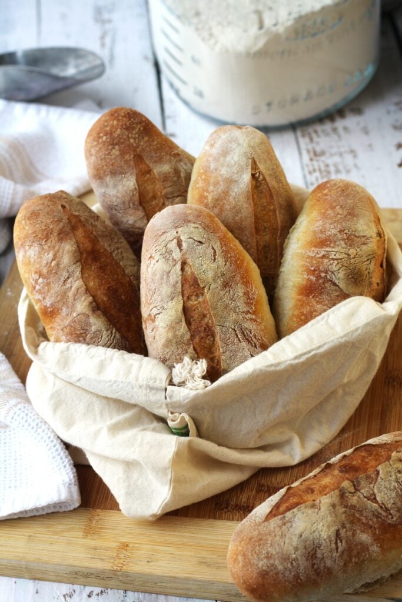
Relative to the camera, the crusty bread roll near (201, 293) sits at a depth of 72 centimeters.
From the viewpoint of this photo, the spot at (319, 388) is 74 centimeters away.
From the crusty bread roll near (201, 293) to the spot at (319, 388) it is 10 centimeters.
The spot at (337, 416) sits 76 centimeters from the camera.
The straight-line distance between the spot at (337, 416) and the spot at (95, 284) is 19 centimeters.
